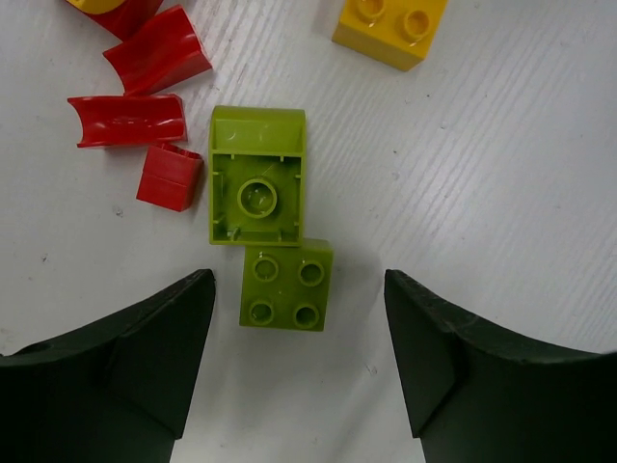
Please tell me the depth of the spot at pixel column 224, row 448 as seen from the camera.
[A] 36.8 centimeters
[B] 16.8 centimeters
[B]

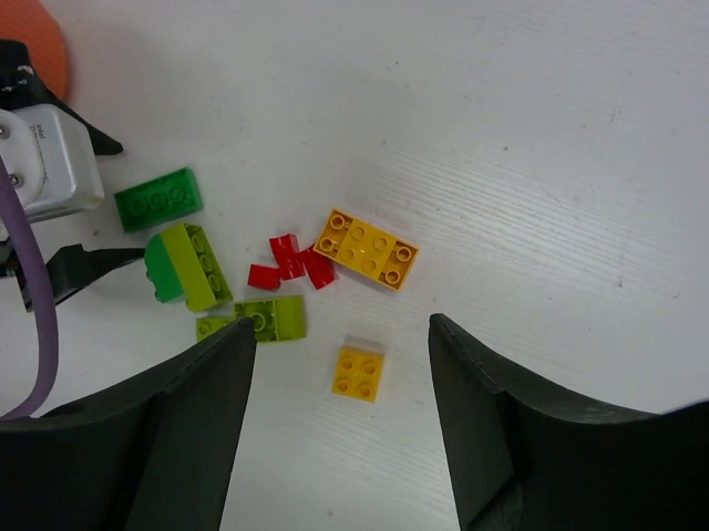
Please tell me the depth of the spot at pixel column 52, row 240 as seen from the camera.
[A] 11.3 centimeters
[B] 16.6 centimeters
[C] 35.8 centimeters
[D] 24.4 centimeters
[C]

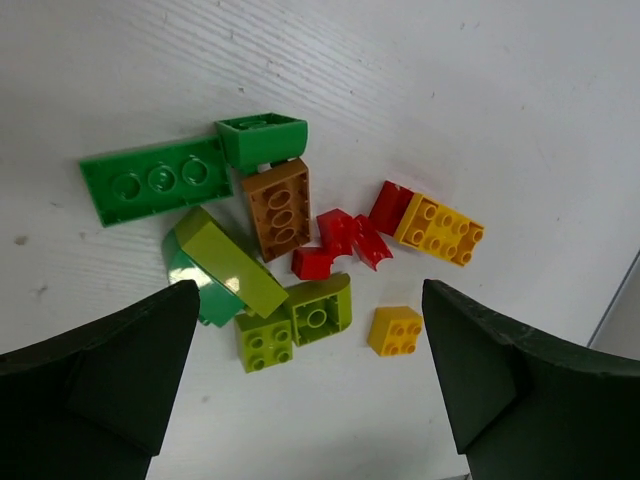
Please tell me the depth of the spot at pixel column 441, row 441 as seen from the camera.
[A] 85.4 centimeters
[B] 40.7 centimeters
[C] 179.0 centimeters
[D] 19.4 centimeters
[B]

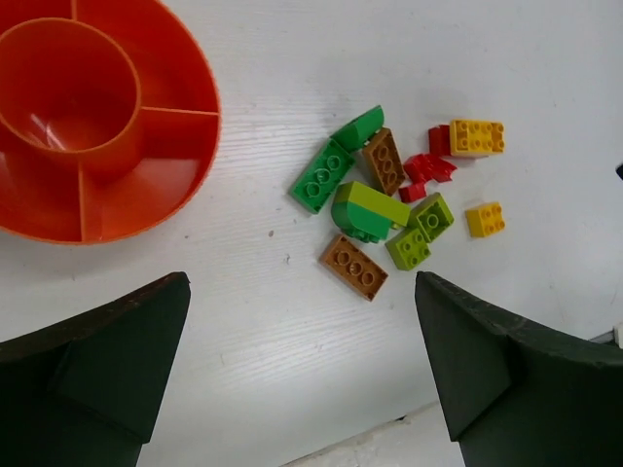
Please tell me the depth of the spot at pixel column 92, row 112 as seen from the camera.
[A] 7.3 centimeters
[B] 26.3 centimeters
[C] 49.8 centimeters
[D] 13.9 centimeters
[B]

